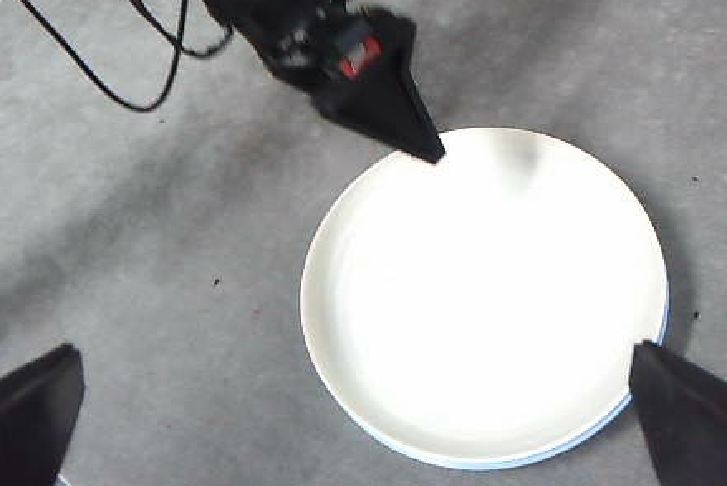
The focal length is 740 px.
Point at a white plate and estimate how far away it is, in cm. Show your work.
Pixel: (484, 289)
Edge pixels: (302, 299), (666, 299)
Apparent size = 666 - 302 = 364 px
True size: about 20.5 cm
Depth = focal length * true size / apparent size = 740 * 20.5 / 364 = 41.7 cm
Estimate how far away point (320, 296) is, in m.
0.463
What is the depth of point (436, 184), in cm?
47.9
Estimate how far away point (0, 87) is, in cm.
72.8
